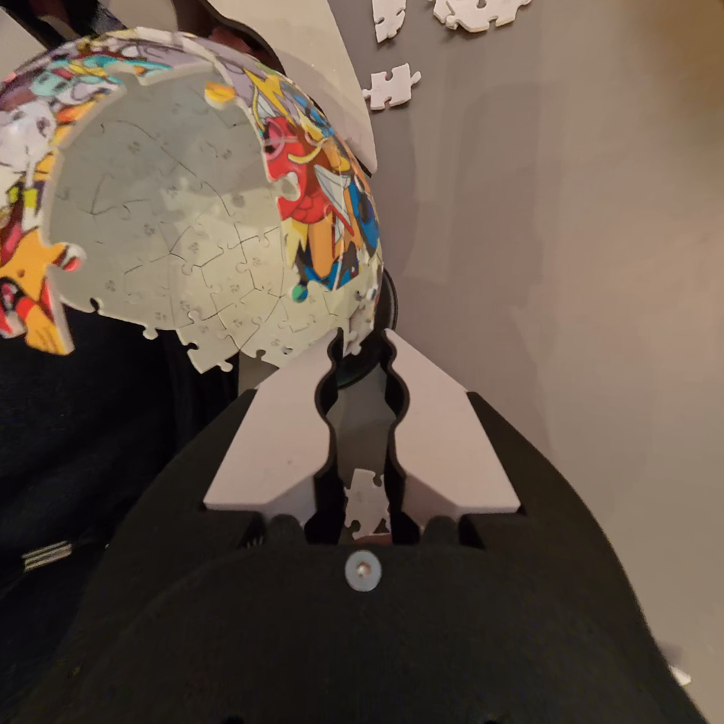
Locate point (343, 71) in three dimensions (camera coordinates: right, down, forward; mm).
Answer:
(-7, -106, 111)

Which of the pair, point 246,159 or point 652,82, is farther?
point 652,82

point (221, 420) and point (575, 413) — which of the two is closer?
point (221, 420)

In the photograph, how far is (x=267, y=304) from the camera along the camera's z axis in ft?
0.49

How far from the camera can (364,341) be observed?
16.9cm

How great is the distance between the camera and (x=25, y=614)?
0.481ft

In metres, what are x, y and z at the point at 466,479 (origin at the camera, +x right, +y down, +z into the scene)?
(0.024, 0.027, 0.069)

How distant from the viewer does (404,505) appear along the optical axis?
2.91 inches

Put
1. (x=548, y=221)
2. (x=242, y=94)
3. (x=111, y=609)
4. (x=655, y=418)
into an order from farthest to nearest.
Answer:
(x=548, y=221)
(x=655, y=418)
(x=242, y=94)
(x=111, y=609)

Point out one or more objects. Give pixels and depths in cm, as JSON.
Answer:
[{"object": "grey table", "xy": [587, 274], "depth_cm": 13.6}, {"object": "ball", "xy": [176, 219], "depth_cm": 10.8}]

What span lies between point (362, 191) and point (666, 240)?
0.421ft

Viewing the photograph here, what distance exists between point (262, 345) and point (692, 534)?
0.631 feet

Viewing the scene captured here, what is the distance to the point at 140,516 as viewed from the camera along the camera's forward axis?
0.199 ft

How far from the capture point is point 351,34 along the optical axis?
221 mm

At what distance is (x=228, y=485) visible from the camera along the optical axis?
0.219ft

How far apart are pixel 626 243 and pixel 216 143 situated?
16.2cm

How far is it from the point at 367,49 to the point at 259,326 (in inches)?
8.45

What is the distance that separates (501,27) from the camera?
0.17 metres
